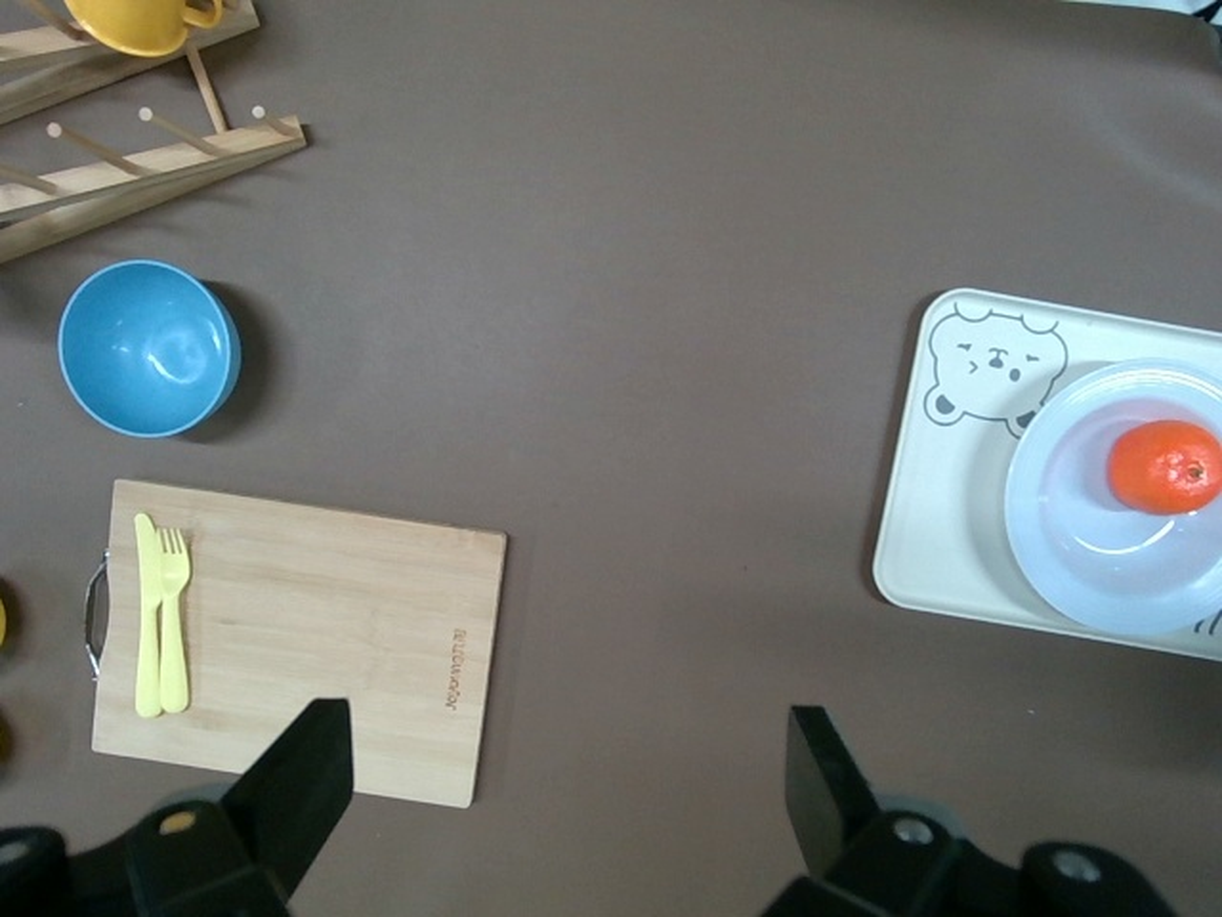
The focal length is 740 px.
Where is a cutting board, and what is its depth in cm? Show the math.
Location: (312, 602)
Endpoints: (108, 617), (488, 671)
Apparent size = sqrt((488 - 108)**2 + (671 - 617)**2) = 384 px
Physical size ~ 32.7 cm
Distance = focal length * physical size / apparent size = 740 * 32.7 / 384 = 63.0 cm
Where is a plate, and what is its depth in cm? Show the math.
Location: (1117, 568)
Endpoints: (1113, 365), (1113, 631)
Apparent size = 631 - 365 = 266 px
Physical size ~ 21.9 cm
Distance = focal length * physical size / apparent size = 740 * 21.9 / 266 = 60.9 cm
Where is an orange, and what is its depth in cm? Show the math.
Location: (1165, 467)
Endpoints: (1164, 421), (1164, 512)
Apparent size = 512 - 421 = 91 px
Physical size ~ 7.1 cm
Distance = focal length * physical size / apparent size = 740 * 7.1 / 91 = 57.7 cm
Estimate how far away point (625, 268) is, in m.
0.605
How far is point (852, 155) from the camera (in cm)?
59.6
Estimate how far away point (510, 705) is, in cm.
63.2
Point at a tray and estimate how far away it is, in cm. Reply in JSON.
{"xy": [944, 558], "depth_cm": 61.4}
